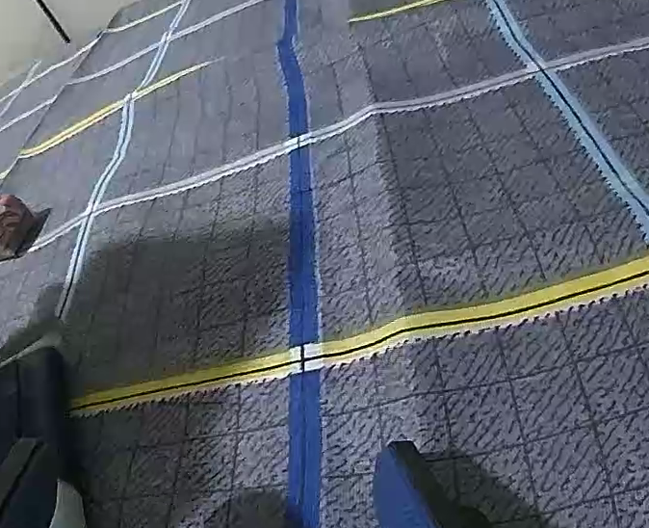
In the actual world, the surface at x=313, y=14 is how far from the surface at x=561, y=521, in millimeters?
Just about 311 millimeters.

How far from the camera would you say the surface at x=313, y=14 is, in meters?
Roughly 0.338 meters.

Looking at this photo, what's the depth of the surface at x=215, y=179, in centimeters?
Around 24.3 centimeters.

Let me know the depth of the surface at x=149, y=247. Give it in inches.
That's 8.9 inches.

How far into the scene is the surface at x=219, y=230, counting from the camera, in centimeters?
Estimated at 21.7 centimeters.

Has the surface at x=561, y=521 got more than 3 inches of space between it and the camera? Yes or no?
Yes

